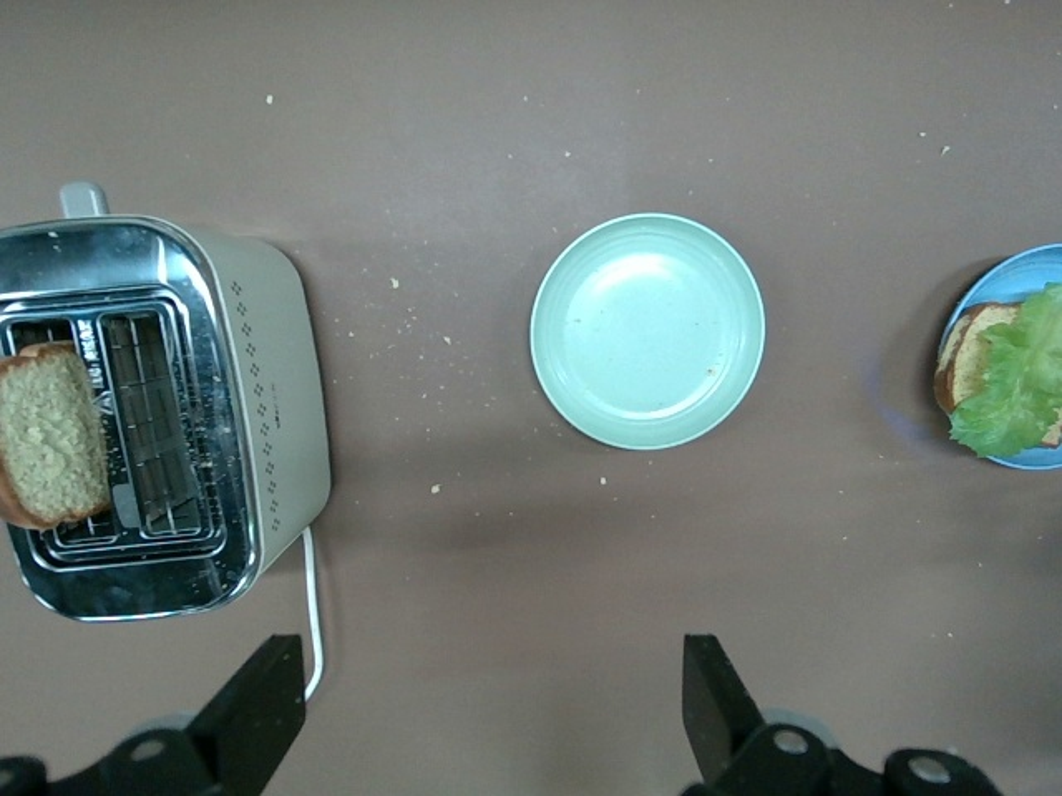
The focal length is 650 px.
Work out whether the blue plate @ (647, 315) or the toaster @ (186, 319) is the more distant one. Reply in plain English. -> The blue plate is more distant.
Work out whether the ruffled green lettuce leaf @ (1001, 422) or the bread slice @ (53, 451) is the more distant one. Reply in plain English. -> The ruffled green lettuce leaf is more distant.
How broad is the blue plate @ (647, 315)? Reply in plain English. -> Around 19.7 cm, I'd say.
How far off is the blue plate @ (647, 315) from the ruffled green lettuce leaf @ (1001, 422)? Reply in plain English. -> 29.9 cm or so.
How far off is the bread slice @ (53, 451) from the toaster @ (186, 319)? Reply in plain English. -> Roughly 10.9 cm.
